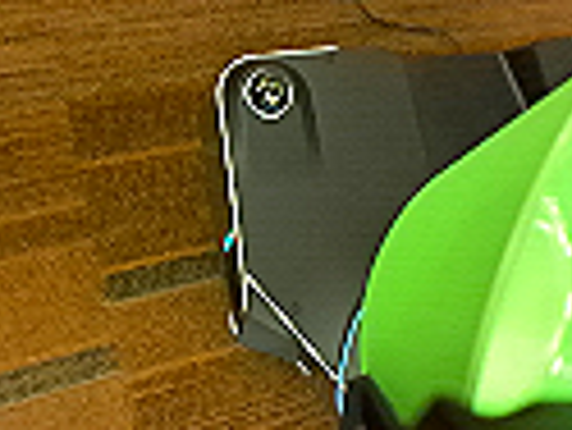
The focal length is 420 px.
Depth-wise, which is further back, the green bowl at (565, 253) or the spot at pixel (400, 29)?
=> spot at pixel (400, 29)
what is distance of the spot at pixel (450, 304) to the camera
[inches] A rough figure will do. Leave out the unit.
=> 4
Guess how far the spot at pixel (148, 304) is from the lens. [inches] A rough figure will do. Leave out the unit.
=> 28
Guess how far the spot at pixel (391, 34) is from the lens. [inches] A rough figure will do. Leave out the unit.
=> 33
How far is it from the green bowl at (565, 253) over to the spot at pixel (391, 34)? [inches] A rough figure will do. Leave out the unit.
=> 30
